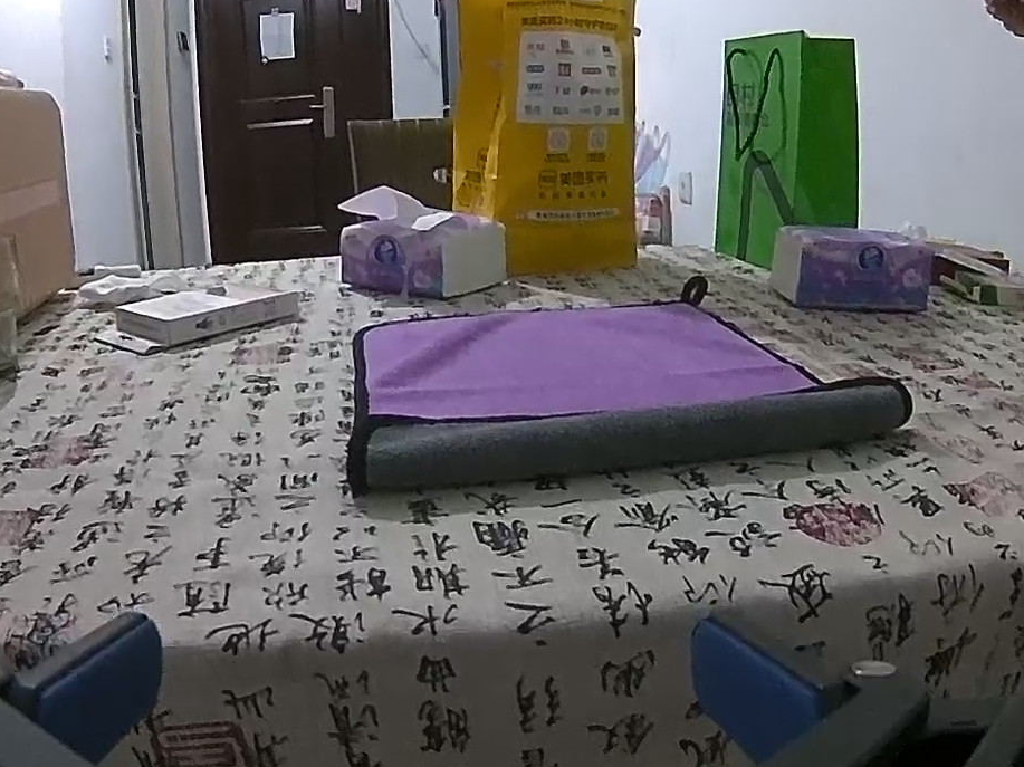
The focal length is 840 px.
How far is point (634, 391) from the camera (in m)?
0.489
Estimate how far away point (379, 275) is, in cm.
79.6
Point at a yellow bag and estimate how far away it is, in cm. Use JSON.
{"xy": [543, 112], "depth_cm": 78.5}
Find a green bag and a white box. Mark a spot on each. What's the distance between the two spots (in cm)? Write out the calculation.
Green bag: at (791, 87), depth ≈ 79.5 cm
White box: at (170, 319), depth ≈ 63.4 cm
Gap across the image ≈ 65.9 cm
Depth gap = 79.5 - 63.4 = 16.1 cm
Straight-line distance = sqrt(gap across the image^2 + depth gap^2) = sqrt(65.9^2 + 16.1^2) = 67.8 cm
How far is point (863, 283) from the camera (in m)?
0.672
